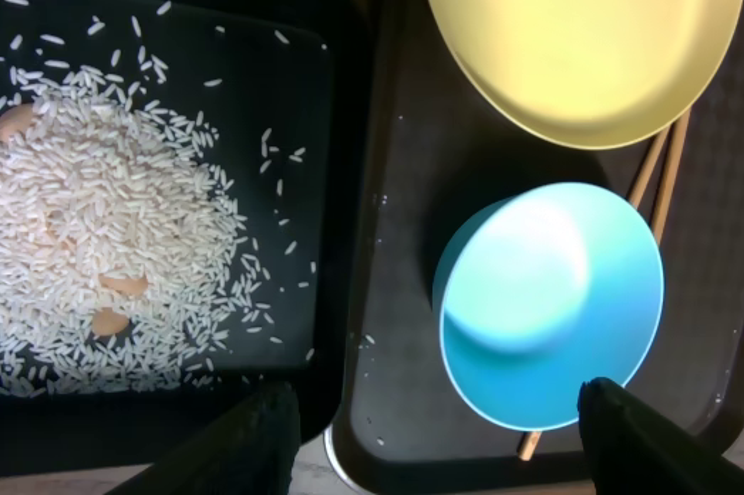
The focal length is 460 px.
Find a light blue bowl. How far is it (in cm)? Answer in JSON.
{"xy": [548, 286], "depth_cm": 26.2}
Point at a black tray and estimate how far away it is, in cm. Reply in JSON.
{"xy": [295, 87], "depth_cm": 20.4}
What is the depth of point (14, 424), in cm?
18.1
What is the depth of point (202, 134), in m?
0.19
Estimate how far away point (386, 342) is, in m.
0.24
